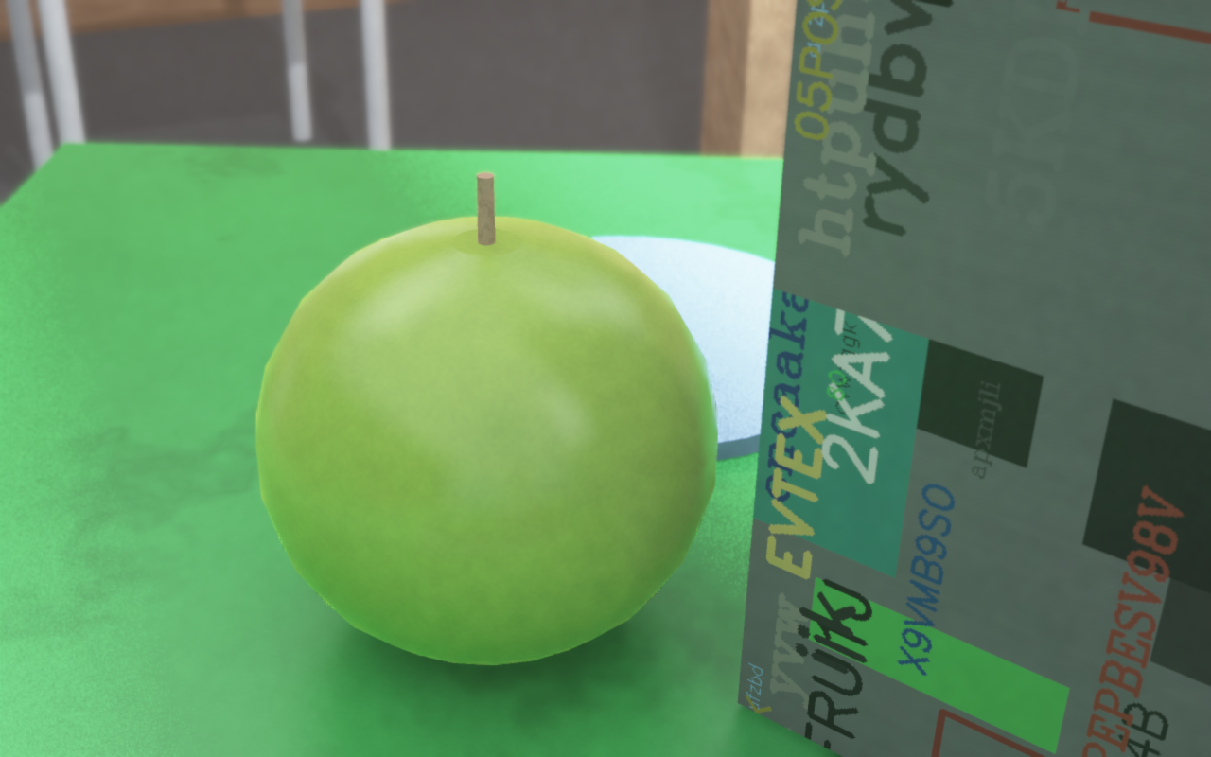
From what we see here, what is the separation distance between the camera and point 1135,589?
17.4 cm

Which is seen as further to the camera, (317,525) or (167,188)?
(167,188)

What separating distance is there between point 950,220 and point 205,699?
0.428ft

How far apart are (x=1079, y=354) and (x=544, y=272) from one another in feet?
0.247

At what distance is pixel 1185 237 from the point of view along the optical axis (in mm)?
155

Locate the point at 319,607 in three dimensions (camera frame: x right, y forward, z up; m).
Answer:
(-0.047, 0.244, -0.037)

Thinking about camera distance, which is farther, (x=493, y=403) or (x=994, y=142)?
(x=493, y=403)

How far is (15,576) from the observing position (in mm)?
249

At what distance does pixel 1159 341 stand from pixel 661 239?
21.8 cm

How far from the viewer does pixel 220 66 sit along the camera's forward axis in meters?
2.614

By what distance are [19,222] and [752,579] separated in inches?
9.90

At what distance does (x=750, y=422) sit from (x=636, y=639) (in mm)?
68

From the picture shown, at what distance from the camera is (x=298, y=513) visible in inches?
8.14

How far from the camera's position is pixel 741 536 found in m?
0.264

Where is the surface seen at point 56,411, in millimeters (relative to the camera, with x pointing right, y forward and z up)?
(-110, 298, -7)

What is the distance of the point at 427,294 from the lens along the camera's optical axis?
0.203 m

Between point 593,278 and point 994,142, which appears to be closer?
point 994,142

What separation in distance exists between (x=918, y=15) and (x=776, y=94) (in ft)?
4.327

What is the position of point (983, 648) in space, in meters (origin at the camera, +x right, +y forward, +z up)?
(0.049, 0.191, -0.035)

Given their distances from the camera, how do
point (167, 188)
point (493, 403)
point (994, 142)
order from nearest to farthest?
point (994, 142)
point (493, 403)
point (167, 188)

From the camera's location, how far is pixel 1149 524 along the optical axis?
0.558ft

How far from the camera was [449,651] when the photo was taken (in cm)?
21.2

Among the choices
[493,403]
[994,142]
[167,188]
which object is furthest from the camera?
[167,188]
